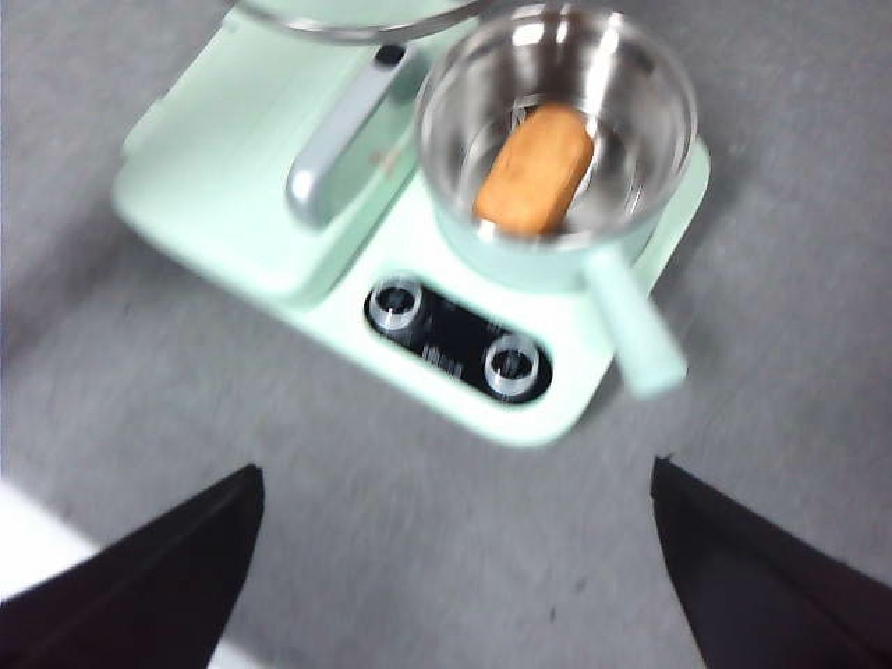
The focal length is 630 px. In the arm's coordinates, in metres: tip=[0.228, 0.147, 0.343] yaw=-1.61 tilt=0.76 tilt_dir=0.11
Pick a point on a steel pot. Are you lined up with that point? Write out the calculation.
Steel pot: pixel (613, 140)
Where the gripper would land, going straight down: (520, 553)
Error right in the image ≈ 0.066 m
Error up in the image ≈ 0.231 m
Image right, in the arm's axes = (cos(yaw), sin(yaw)) = (cos(-1.61), sin(-1.61)) = (-0.039, -0.999)
Image up, in the arm's axes = (-sin(yaw), cos(yaw)) = (0.999, -0.039)
Move = error right × image right + error up × image up = 0.066 × (-0.039, -0.999) + 0.231 × (0.999, -0.039) = (0.228, -0.075) m
Target = tip + move = (0.228, 0.147) + (0.228, -0.075) = (0.456, 0.072) m
Length of the move = √(0.228² + (-0.075)²) = 0.240 m
Lined up (within 0.02 m)? 0.240 ≥ 0.02, so no
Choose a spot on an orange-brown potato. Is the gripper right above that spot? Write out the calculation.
Orange-brown potato: pixel (533, 167)
Where the gripper would land, going straight down: (520, 553)
Error right in the image ≈ 0.016 m
Error up in the image ≈ 0.193 m
Image right, in the arm's axes = (cos(yaw), sin(yaw)) = (cos(-1.61), sin(-1.61)) = (-0.039, -0.999)
Image up, in the arm's axes = (-sin(yaw), cos(yaw)) = (0.999, -0.039)
Move = error right × image right + error up × image up = 0.016 × (-0.039, -0.999) + 0.193 × (0.999, -0.039) = (0.192, -0.024) m
Target = tip + move = (0.228, 0.147) + (0.192, -0.024) = (0.420, 0.123) m
Length of the move = √(0.192² + (-0.024)²) = 0.193 m
Lined up (within 0.02 m)? 0.193 ≥ 0.02, so no
